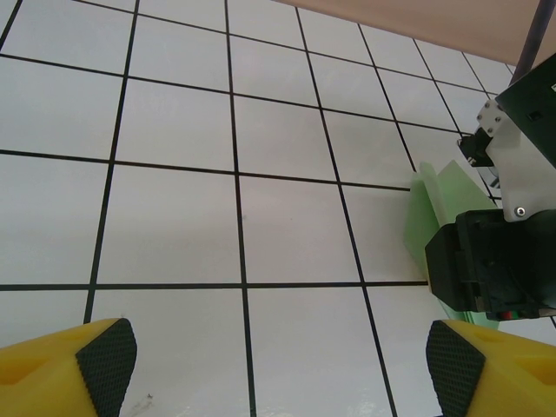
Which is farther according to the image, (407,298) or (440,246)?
(407,298)

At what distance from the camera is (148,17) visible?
0.369m

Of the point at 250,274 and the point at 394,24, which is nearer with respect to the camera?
the point at 250,274

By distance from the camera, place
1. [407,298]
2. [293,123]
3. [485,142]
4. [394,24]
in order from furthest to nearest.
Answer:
[394,24]
[293,123]
[407,298]
[485,142]

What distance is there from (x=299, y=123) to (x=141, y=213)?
185 millimetres

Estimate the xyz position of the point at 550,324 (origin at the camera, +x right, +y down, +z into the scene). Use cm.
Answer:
(25.9, 10.8, 32.2)

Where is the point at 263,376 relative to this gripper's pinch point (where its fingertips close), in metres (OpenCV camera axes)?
(-0.010, 0.074, 0.128)

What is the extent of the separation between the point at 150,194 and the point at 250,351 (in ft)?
0.451

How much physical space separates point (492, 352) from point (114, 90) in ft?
1.081

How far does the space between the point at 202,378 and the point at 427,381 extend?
16.6cm

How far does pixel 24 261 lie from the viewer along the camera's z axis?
21.3 centimetres

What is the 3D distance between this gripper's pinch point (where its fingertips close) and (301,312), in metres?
0.165

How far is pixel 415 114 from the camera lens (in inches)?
17.02

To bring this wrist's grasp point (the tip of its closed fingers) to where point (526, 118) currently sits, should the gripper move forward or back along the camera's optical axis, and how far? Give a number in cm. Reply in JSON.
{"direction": "forward", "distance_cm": 4.2}

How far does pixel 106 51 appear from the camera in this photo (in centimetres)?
32.5

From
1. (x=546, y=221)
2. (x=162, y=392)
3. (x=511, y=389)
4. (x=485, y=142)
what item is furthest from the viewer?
(x=485, y=142)

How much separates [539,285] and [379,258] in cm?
13.0

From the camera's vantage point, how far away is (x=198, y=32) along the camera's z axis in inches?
15.01

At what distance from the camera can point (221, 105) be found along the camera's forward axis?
13.20 inches

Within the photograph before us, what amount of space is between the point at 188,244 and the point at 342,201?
147 mm

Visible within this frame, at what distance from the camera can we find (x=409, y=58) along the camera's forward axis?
502 millimetres

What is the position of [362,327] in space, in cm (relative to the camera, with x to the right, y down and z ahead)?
(6.6, 8.9, 26.1)

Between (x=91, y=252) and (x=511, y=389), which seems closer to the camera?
(x=511, y=389)

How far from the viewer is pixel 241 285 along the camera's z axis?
24.9 cm

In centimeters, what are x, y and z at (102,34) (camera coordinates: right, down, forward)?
(-17.1, -17.3, 33.5)

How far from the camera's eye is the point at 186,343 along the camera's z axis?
0.218 metres

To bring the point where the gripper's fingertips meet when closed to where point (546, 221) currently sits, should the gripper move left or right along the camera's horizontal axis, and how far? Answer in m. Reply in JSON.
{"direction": "right", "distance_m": 0.136}
